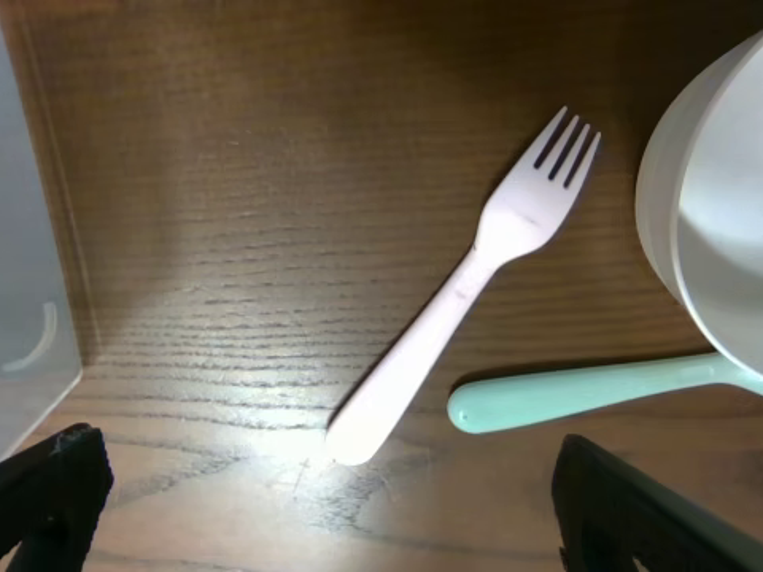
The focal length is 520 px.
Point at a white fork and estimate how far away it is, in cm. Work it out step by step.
Location: (464, 294)
Opposite edges: (337, 461), (590, 124)
Apparent size = √((590 − 337)² + (461 − 124)²) = 421 px
True size ≈ 16.2 cm
Distance = focal length × true size ÷ apparent size = 520 × 16.2 ÷ 421 = 20.0 cm
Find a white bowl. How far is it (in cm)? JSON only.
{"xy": [751, 207], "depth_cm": 18.1}
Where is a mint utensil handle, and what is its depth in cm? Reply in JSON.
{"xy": [582, 394], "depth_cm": 20.1}
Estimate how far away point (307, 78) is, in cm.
18.2
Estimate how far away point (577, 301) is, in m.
0.20
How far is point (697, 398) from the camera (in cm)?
20.2
